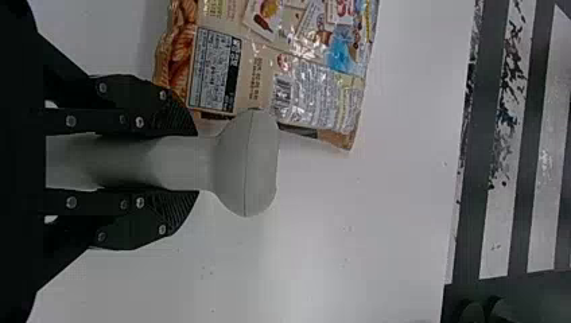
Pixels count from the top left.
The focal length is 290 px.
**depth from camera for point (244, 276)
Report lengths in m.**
About 0.286m.

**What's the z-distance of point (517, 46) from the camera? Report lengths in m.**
I'd estimate 2.131m.

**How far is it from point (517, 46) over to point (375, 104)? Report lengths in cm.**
Close to 247.7cm.

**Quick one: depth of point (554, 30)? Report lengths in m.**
Maybe 2.446m.

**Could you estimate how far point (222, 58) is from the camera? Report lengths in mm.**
I'd say 230mm.

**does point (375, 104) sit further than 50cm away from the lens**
no

